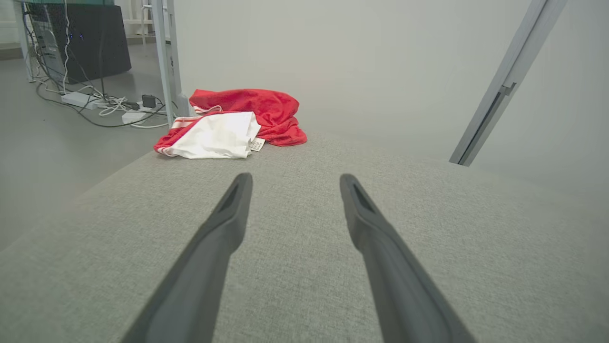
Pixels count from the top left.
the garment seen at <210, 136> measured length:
15 centimetres
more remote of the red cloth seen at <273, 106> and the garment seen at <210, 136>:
The red cloth
